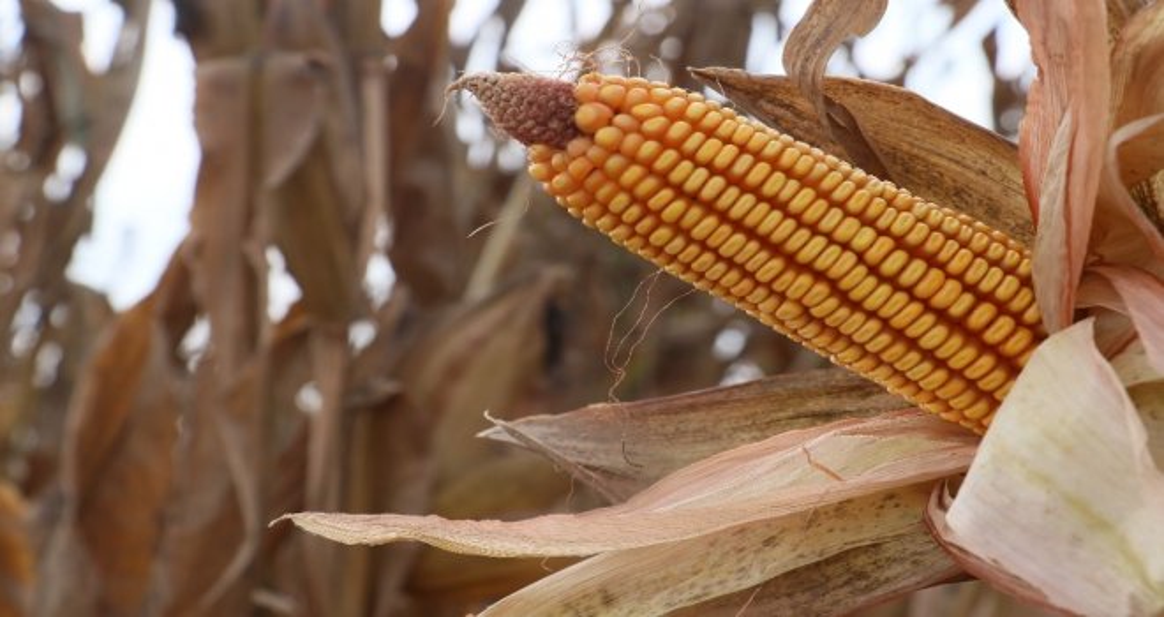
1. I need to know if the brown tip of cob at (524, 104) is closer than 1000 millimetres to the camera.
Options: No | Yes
Yes
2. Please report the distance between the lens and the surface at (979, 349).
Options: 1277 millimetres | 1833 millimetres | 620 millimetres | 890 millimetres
620 millimetres
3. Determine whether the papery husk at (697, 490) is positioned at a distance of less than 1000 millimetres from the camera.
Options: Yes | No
Yes
